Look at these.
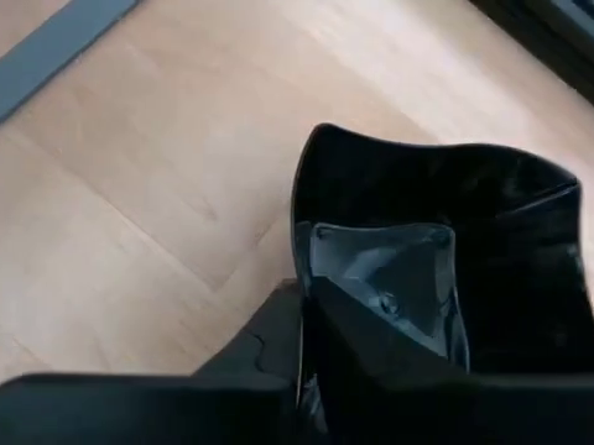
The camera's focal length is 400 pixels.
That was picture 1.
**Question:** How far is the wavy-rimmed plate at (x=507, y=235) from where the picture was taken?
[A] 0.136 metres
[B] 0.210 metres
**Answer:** [A] 0.136 metres

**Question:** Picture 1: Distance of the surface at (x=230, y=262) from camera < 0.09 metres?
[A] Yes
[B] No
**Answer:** [B] No

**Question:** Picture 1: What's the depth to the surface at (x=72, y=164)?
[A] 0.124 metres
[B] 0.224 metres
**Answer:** [A] 0.124 metres

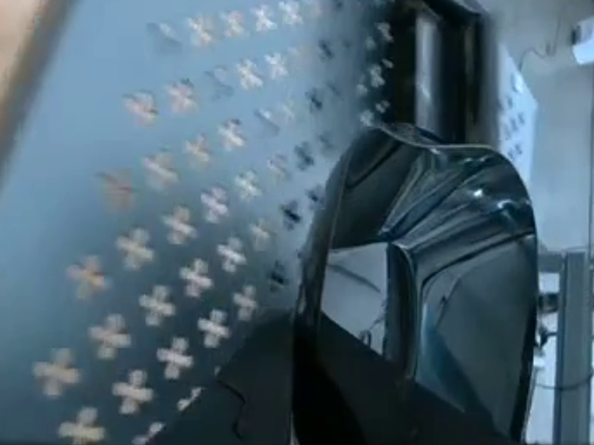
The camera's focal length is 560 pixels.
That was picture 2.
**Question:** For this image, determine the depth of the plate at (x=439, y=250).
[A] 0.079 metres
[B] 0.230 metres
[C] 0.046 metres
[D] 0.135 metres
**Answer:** [D] 0.135 metres

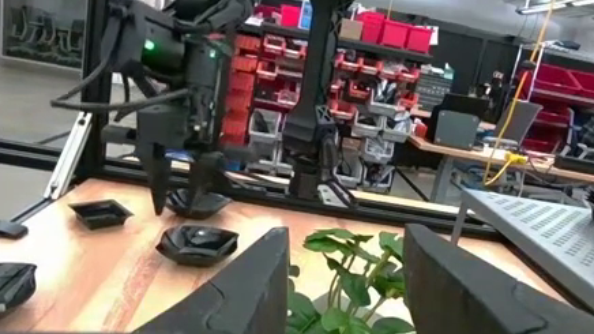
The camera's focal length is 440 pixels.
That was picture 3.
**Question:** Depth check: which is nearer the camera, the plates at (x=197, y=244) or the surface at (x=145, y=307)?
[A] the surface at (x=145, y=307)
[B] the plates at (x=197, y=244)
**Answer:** [A] the surface at (x=145, y=307)

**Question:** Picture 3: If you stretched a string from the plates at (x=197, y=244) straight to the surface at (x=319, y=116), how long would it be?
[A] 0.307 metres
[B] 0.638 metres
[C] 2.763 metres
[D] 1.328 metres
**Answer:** [A] 0.307 metres

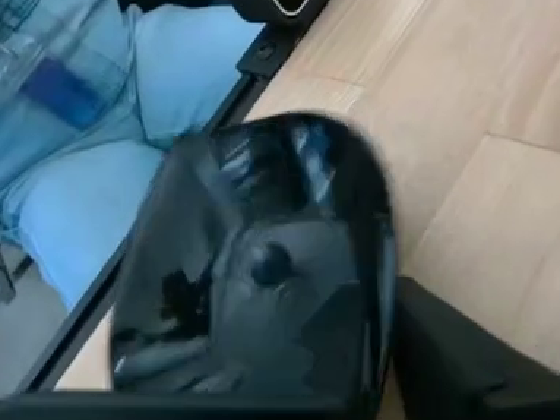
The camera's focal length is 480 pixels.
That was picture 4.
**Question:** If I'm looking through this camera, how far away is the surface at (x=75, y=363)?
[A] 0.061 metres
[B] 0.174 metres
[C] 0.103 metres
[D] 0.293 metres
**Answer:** [B] 0.174 metres

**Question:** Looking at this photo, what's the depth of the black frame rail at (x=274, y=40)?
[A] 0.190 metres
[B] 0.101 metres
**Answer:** [A] 0.190 metres

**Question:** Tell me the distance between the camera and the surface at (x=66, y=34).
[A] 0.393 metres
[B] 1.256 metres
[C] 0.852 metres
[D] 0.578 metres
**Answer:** [D] 0.578 metres

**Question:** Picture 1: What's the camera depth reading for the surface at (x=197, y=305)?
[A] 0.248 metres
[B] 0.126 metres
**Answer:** [B] 0.126 metres

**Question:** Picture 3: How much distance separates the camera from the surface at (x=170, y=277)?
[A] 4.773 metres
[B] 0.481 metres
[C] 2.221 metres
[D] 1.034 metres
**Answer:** [B] 0.481 metres

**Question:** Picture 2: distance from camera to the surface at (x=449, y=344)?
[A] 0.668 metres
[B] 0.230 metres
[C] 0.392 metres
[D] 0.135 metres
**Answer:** [D] 0.135 metres

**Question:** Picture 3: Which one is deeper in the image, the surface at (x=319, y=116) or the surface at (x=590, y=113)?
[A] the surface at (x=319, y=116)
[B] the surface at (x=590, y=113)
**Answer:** [B] the surface at (x=590, y=113)

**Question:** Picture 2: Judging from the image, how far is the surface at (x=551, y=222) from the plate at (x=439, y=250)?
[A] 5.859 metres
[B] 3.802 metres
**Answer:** [B] 3.802 metres

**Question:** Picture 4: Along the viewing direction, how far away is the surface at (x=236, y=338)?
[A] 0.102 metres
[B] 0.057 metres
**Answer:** [A] 0.102 metres

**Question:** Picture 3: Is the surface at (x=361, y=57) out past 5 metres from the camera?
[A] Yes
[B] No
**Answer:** [B] No

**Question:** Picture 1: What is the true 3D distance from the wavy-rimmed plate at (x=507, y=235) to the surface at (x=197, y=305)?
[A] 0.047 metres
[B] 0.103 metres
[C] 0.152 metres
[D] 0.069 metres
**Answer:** [B] 0.103 metres

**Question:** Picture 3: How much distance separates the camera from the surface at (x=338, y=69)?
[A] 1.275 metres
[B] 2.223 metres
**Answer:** [B] 2.223 metres

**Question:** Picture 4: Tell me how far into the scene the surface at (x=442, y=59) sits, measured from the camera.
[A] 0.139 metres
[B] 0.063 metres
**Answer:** [A] 0.139 metres

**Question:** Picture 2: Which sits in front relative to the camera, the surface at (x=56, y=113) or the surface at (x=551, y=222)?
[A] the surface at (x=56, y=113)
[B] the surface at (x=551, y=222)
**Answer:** [A] the surface at (x=56, y=113)

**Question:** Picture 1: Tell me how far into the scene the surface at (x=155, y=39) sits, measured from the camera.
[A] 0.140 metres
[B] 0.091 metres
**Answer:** [A] 0.140 metres

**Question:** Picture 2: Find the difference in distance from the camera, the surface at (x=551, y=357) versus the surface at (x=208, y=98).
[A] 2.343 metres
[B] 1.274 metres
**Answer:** [A] 2.343 metres

